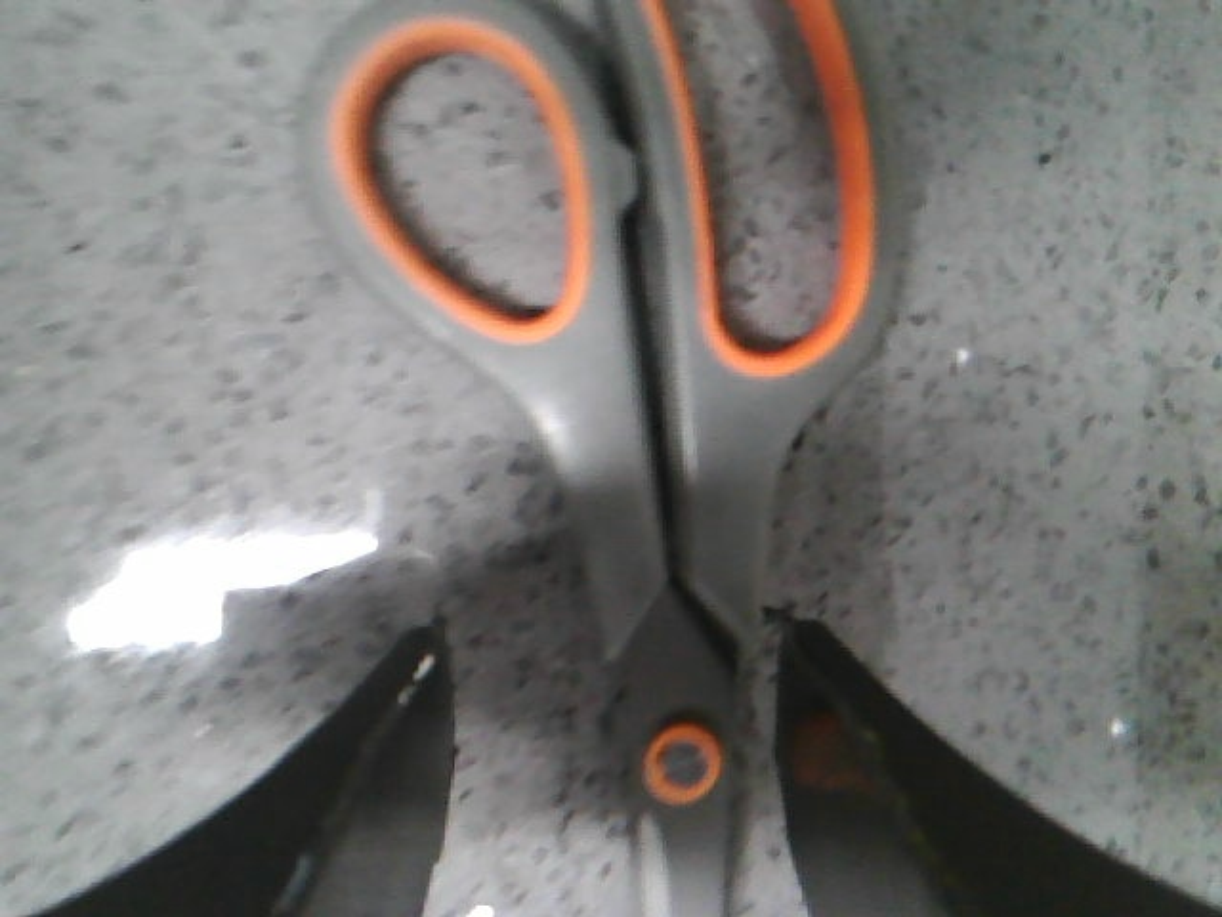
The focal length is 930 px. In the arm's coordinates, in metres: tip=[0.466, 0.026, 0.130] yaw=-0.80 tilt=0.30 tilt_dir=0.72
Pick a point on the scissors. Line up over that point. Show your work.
Scissors: pixel (669, 421)
Going straight down, the gripper lands at: (621, 660)
Gap right in the image ≈ 0.007 m
Gap up in the image ≈ 0.033 m
Image right, in the arm's axes = (cos(yaw), sin(yaw)) = (cos(-0.80), sin(-0.80)) = (0.697, -0.717)
Image up, in the arm's axes = (-sin(yaw), cos(yaw)) = (0.717, 0.697)
Move = gap right × image right + gap up × image up = 0.007 × (0.697, -0.717) + 0.033 × (0.717, 0.697) = (0.029, 0.018) m
Target = tip + move = (0.466, 0.026) + (0.029, 0.018) = (0.495, 0.044) m
Distance to move = √(0.029² + 0.018²) = 0.034 m
Lined up already (within 0.02 m)? 0.034 ≥ 0.02, so no
